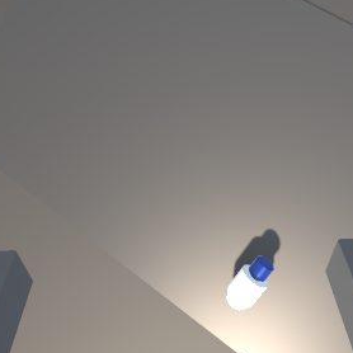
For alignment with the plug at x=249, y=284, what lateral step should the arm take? 4.4 cm to the right
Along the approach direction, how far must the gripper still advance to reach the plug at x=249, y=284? Approximately 5.5 cm
